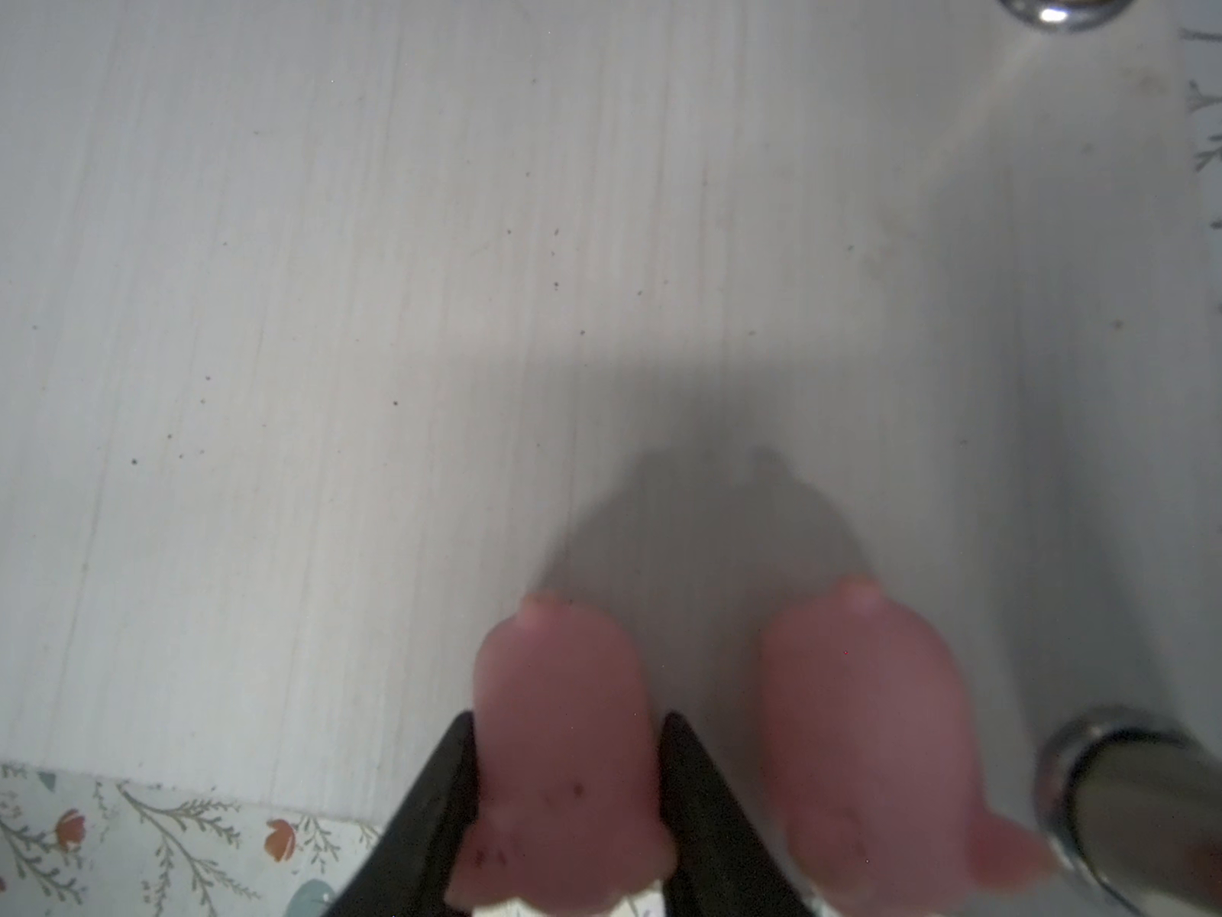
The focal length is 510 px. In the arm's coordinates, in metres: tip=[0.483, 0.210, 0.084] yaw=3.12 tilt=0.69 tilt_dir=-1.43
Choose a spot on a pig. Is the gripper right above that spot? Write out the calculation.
Pig: at (562, 763)
Going straight down, the gripper lands at: (565, 740)
Error right in the picture ≈ 0.002 m
Error up in the picture ≈ 0.002 m
Picture right, in the arm's axes = (cos(yaw), sin(yaw)) = (cos(3.12), sin(3.12)) = (-1.000, 0.022)
Picture up, in the arm's axes = (-sin(yaw), cos(yaw)) = (-0.022, -1.000)
Move = error right * picture right + error up * picture up = 0.002 * (-1.000, 0.022) + 0.002 * (-0.022, -1.000) = (-0.002, -0.002) m
Goal = tip + move = (0.483, 0.210) + (-0.002, -0.002) = (0.481, 0.208) m
Length of the move = sqrt((-0.002)^2 + (-0.002)^2) = 0.003 m
Lined up (within 0.02 m)? 0.003 < 0.02, so yes
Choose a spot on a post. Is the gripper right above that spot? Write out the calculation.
Post: at (1173, 811)
Going straight down, the gripper lands at: (565, 740)
Error right in the picture ≈ 0.091 m
Error up in the picture ≈ -0.004 m
Picture right, in the arm's axes = (cos(yaw), sin(yaw)) = (cos(3.12), sin(3.12)) = (-1.000, 0.022)
Picture up, in the arm's axes = (-sin(yaw), cos(yaw)) = (-0.022, -1.000)
Move = error right * picture right + error up * picture up = 0.091 * (-1.000, 0.022) + (-0.004) * (-0.022, -1.000) = (-0.091, 0.006) m
Goal = tip + move = (0.483, 0.210) + (-0.091, 0.006) = (0.392, 0.216) m
Length of the move = sqrt((-0.091)^2 + 0.006^2) = 0.091 m
Lined up (within 0.02 m)? 0.091 >= 0.02, so no
